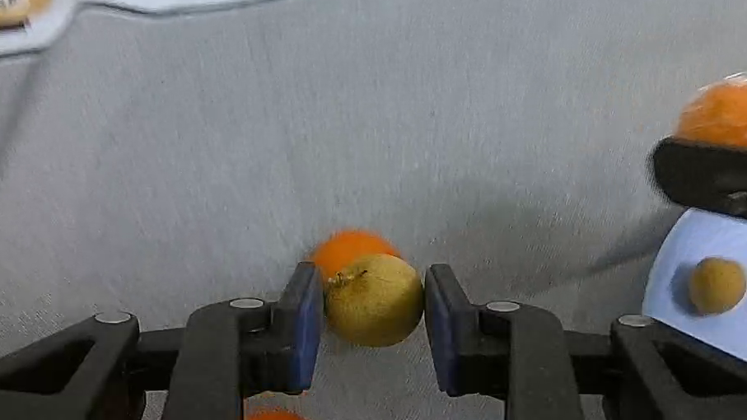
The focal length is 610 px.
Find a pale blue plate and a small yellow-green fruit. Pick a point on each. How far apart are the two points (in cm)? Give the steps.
Pale blue plate: at (744, 332), depth ≈ 23.5 cm
Small yellow-green fruit: at (373, 298), depth ≈ 14.2 cm
Difference in the image plane ≈ 17.8 cm
Depth difference = 23.5 - 14.2 = 9.3 cm
Distance = √(difference in the image plane² + depth difference²) = √(17.8² + 9.3²) = 20.1 cm
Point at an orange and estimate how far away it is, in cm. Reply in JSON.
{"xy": [734, 112], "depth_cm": 15.8}
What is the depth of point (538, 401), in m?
0.072
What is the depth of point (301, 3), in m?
0.349
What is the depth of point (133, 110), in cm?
29.3
